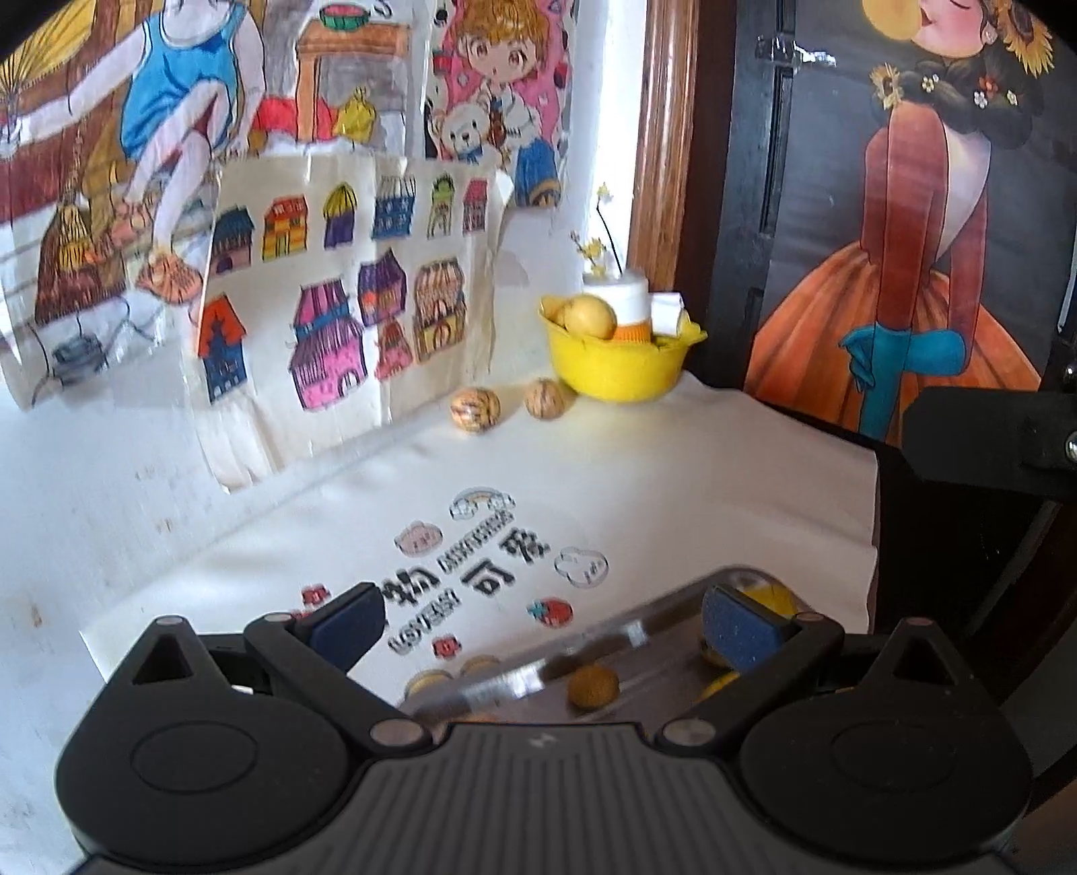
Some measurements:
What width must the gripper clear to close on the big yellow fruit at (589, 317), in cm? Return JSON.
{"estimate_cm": 6}

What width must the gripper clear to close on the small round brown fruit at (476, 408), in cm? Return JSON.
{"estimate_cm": 5}

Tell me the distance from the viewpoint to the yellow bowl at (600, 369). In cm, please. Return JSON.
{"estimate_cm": 58}

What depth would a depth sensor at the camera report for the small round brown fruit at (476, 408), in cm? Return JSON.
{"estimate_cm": 52}

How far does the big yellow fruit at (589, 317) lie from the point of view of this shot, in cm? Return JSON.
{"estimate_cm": 54}

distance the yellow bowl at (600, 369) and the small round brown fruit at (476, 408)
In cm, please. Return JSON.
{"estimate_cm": 16}

